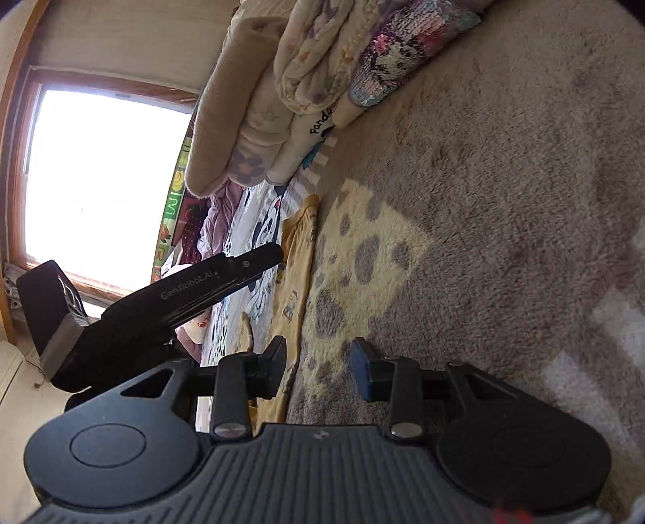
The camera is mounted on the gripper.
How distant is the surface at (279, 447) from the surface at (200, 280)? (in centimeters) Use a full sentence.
The vector from the surface at (200, 280) to the surface at (279, 447) has a length of 14 cm.

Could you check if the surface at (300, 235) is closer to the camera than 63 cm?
Yes.

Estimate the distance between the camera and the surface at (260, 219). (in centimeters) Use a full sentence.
The surface at (260, 219) is at a depth of 56 cm.

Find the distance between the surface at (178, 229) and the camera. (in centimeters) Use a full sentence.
Seen from the camera, the surface at (178, 229) lies at a depth of 173 cm.

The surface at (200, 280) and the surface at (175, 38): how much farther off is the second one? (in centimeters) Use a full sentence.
In this image, the surface at (175, 38) is behind the surface at (200, 280) by roughly 101 cm.

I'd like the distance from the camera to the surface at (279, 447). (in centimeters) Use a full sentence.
The camera sees the surface at (279, 447) at a depth of 5 cm.

